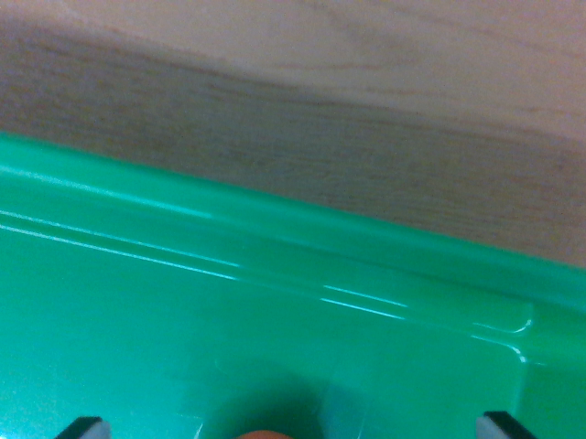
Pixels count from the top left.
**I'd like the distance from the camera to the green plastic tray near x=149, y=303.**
About 280 mm

